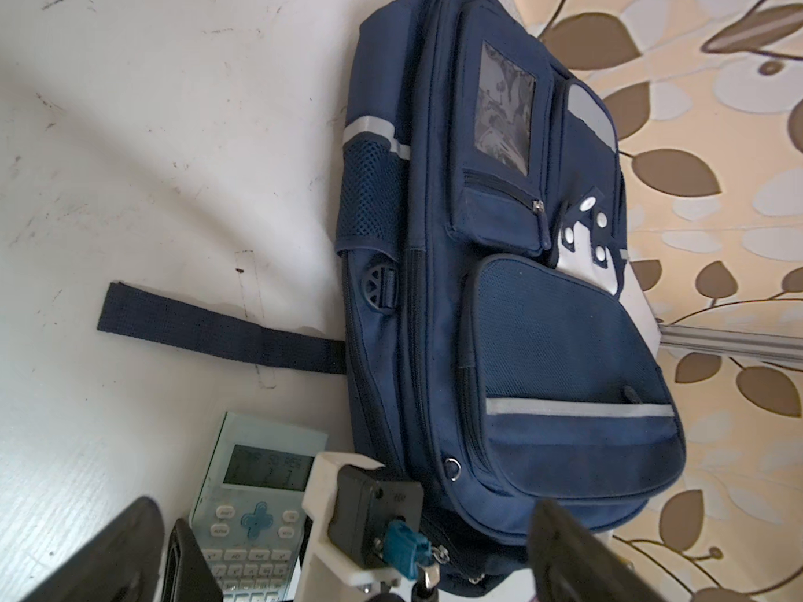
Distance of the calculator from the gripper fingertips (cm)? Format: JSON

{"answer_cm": 17.9}

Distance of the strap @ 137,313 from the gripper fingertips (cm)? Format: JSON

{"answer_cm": 17.3}

